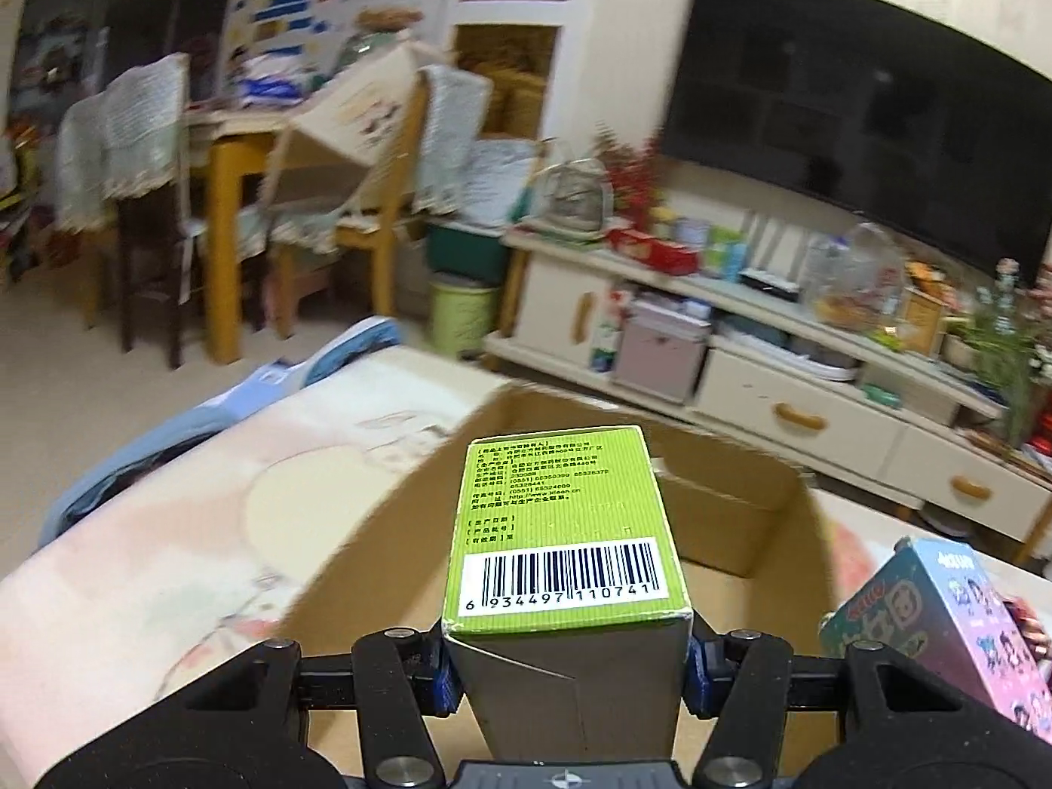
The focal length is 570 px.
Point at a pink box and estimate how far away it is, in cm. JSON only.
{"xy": [664, 347], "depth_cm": 135.4}
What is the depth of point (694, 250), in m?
1.361
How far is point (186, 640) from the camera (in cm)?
22.5
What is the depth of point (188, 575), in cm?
25.9
